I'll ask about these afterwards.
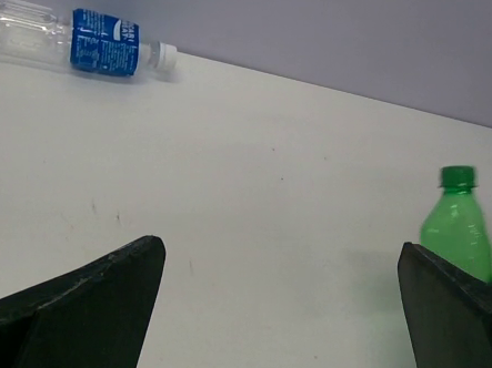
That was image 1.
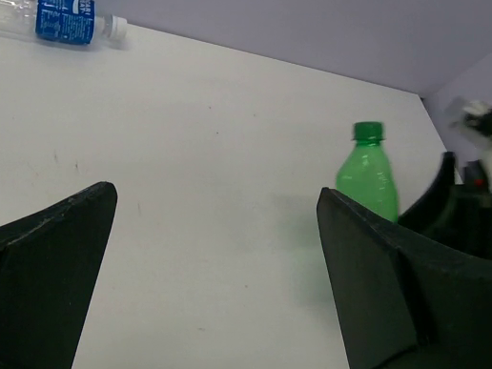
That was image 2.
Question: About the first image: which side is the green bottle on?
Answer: Right

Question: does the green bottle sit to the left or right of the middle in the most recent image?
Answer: Right

